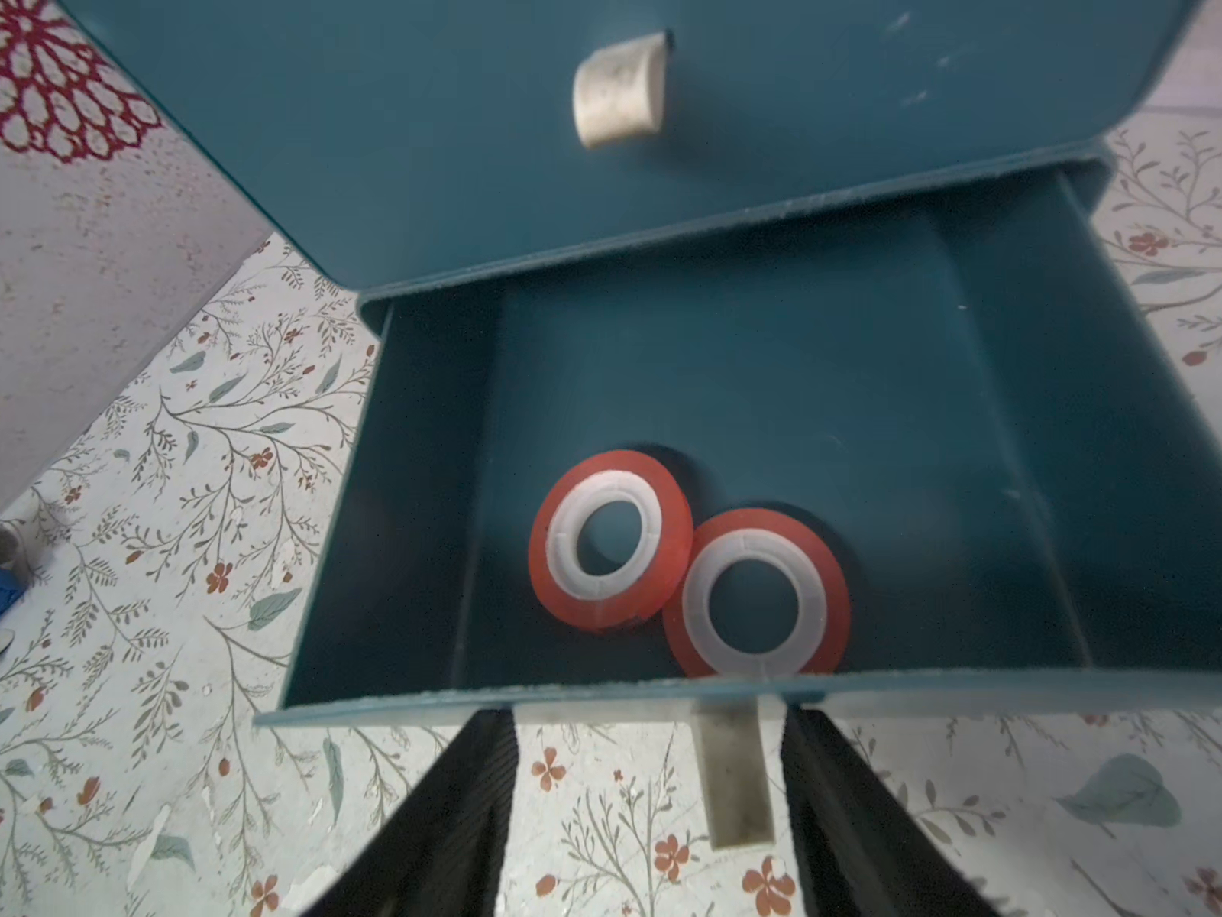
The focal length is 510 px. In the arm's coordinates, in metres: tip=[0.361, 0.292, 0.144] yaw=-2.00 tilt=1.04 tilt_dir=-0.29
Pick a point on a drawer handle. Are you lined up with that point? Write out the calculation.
Drawer handle: at (734, 782)
Spot straight below the gripper: (726, 772)
Gap right in the picture ≈ 0.013 m
Gap up in the picture ≈ -0.005 m
Picture right, in the arm's axes = (cos(yaw), sin(yaw)) = (cos(-2.00), sin(-2.00)) = (-0.416, -0.909)
Picture up, in the arm's axes = (-sin(yaw), cos(yaw)) = (0.909, -0.416)
Move = gap right × picture right + gap up × picture up = 0.013 × (-0.416, -0.909) + (-0.005) × (0.909, -0.416) = (-0.010, -0.010) m
New position = tip + move = (0.361, 0.292) + (-0.010, -0.010) = (0.351, 0.282) m
Length of the move = √((-0.010)² + (-0.010)²) = 0.014 m
Lined up (within 0.02 m)? 0.014 < 0.02, so yes
